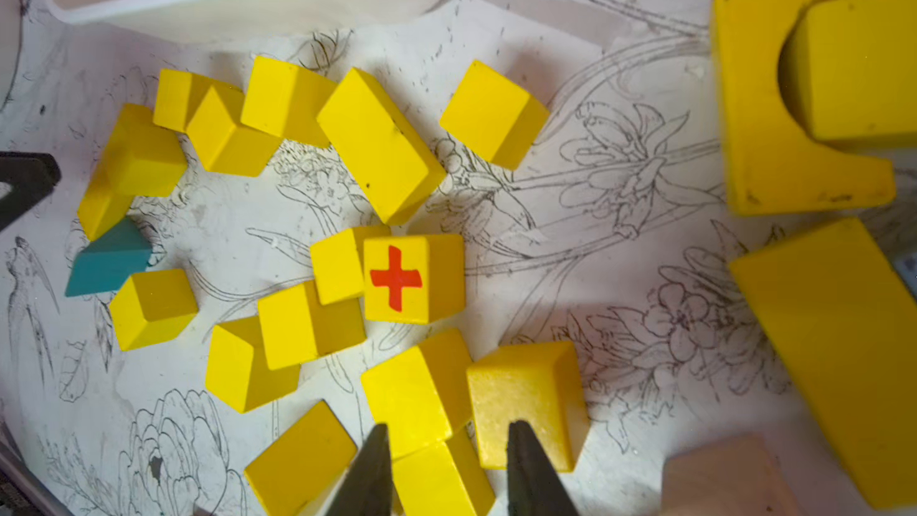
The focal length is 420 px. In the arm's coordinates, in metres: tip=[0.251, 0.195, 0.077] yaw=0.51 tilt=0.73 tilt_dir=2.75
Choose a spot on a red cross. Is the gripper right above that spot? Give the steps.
Red cross: pixel (405, 281)
Spot straight below the gripper: (512, 397)
Offset right in the image ≈ -0.039 m
Offset up in the image ≈ 0.031 m
Image right, in the arm's axes = (cos(yaw), sin(yaw)) = (cos(0.51), sin(0.51)) = (0.873, 0.488)
Image up, in the arm's axes = (-sin(yaw), cos(yaw)) = (-0.488, 0.873)
Move = offset right · image right + offset up · image up = -0.039 · (0.873, 0.488) + 0.031 · (-0.488, 0.873) = (-0.049, 0.008) m
New position = tip + move = (0.251, 0.195) + (-0.049, 0.008) = (0.202, 0.203) m
Length of the move = √((-0.049)² + 0.008²) = 0.050 m
Lined up (within 0.02 m)? 0.050 ≥ 0.02, so no
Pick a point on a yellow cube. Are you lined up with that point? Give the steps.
Yellow cube: pixel (442, 497)
Spot straight below the gripper: (512, 397)
Offset right in the image ≈ -0.033 m
Offset up in the image ≈ -0.043 m
Image right, in the arm's axes = (cos(yaw), sin(yaw)) = (cos(0.51), sin(0.51)) = (0.873, 0.488)
Image up, in the arm's axes = (-sin(yaw), cos(yaw)) = (-0.488, 0.873)
Move = offset right · image right + offset up · image up = -0.033 · (0.873, 0.488) + (-0.043) · (-0.488, 0.873) = (-0.008, -0.054) m
New position = tip + move = (0.251, 0.195) + (-0.008, -0.054) = (0.243, 0.141) m
Length of the move = √((-0.008)² + (-0.054)²) = 0.055 m
Lined up (within 0.02 m)? 0.055 ≥ 0.02, so no
